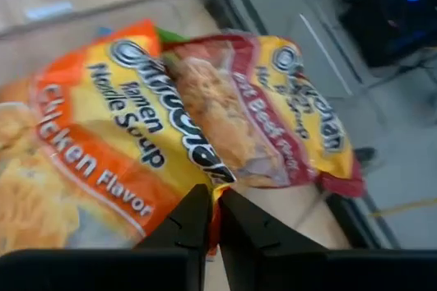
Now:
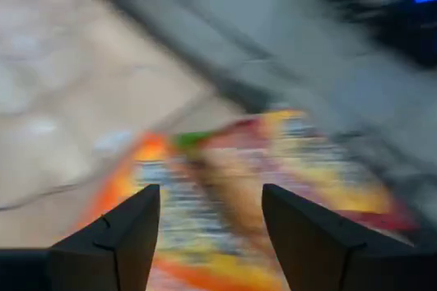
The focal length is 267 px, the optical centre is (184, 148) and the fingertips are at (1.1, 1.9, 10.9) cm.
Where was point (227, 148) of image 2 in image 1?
[204, 60]
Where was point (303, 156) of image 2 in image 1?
[286, 95]
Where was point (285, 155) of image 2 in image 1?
[267, 89]
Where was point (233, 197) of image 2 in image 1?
[209, 124]
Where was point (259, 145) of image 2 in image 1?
[240, 68]
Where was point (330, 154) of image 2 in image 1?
[312, 101]
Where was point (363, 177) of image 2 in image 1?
[337, 136]
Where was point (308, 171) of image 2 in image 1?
[288, 113]
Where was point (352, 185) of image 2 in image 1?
[326, 141]
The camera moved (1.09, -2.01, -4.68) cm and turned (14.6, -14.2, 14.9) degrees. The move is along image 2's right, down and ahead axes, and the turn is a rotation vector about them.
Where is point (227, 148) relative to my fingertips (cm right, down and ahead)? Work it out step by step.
Match in image 1: (204, 60)
Lens distortion: small
With the camera's turn undone = (204, 60) rotated by (-14.6, 14.2, -14.9) degrees = (255, 118)
Shift in y = 118 - 148 = -30 px
Pixels from centre = 118 - 148 = -30 px
Depth = (focal length * move down - pixels from centre * move ahead) / shift = (267 * (-2.01) - (-30) * (-4.68)) / (-30) = (-536.67 - 140.4) / (-30) = -677.07 / (-30) = 22.6 cm
Right of the camera = (x - centre x) * depth / focal length = (227 - 184) * 22.6 / 267 = 3.6 cm
Down from the camera = (y - centre y) * depth / focal length = (148 - 148) * 22.6 / 267 = 0.0 cm
Offset = (right, down, depth) - fingertips = (3.6, 0.0, 22.6) - (1.1, 1.9, 10.9) = (2.5, -1.9, 11.7) cm
Between the fingers? no
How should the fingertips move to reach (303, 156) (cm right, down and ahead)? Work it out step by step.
Match in image 1: (286, 95)
Lens distortion: small
With the camera's turn undone = (286, 95) rotated by (-14.6, 14.2, -14.9) degrees = (355, 125)
Shift in x = 355 - 303 = 52 px
Pixels from centre = 355 - 184 = 171 px
Depth = (focal length * move right - pixels from centre * move ahead) / shift = (267 * 1.09 - 171 * (-4.68)) / 52 = (291.03 - (-800.28)) / 52 = 1091.31 / 52 = 21.0 cm
Right of the camera = (x - centre x) * depth / focal length = (303 - 184) * 21.0 / 267 = 9.4 cm
Down from the camera = (y - centre y) * depth / focal length = (156 - 148) * 21.0 / 267 = 0.6 cm
Offset = (right, down, depth) - fingertips = (9.4, 0.6, 21.0) - (1.1, 1.9, 10.9) = (8.3, -1.3, 10.1) cm
Between the fingers? no
